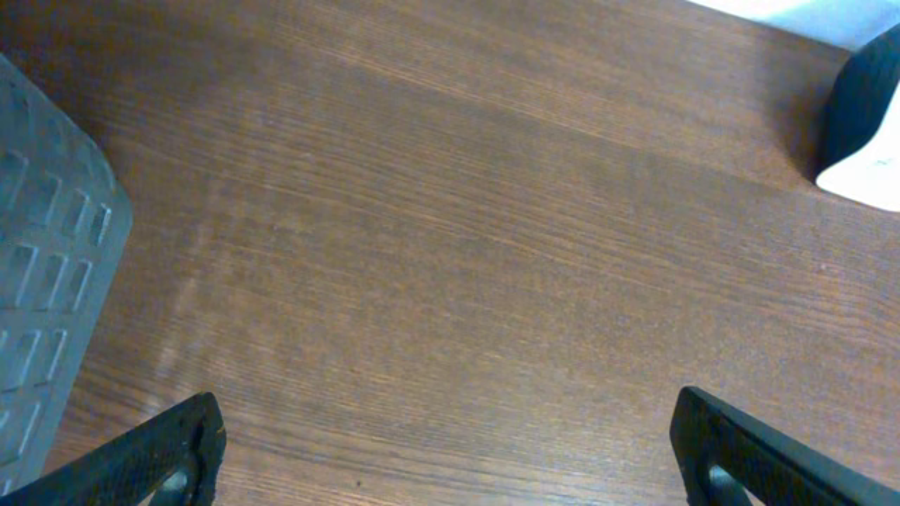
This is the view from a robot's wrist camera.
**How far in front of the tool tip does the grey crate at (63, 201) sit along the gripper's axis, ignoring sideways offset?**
approximately 131 mm

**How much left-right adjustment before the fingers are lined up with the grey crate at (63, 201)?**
left by 183 mm

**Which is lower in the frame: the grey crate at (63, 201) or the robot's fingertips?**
the robot's fingertips

